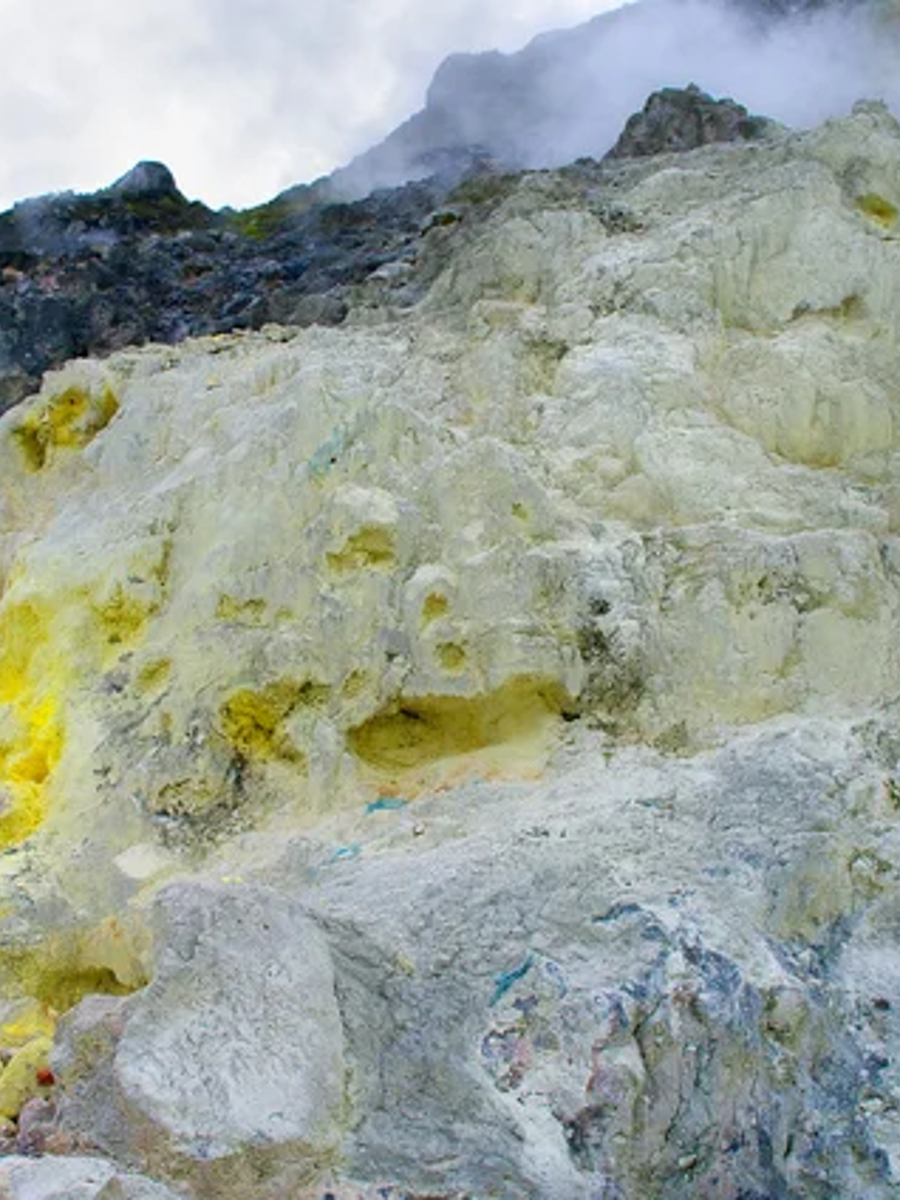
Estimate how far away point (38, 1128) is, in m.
5.582
